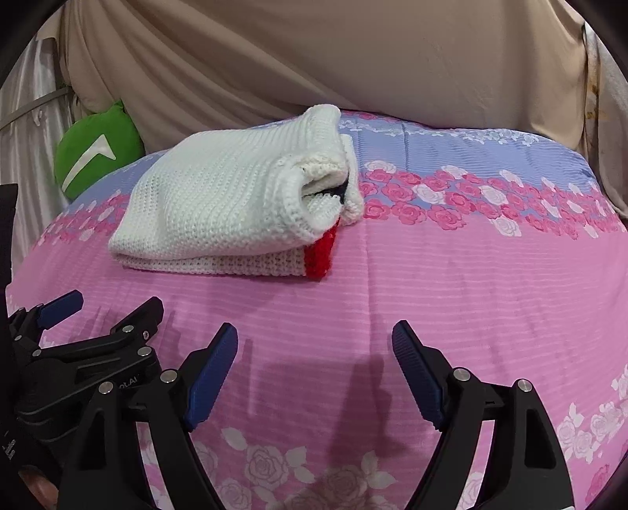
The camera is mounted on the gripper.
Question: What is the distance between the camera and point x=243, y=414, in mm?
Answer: 110 mm.

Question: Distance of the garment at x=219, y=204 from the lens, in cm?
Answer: 15.6 cm.

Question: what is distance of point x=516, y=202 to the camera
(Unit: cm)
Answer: 22.2 cm.

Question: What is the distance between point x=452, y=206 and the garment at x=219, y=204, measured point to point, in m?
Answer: 0.215 m.

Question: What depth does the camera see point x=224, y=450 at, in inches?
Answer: 3.7 in.

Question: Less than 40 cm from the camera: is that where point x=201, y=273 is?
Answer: Yes.

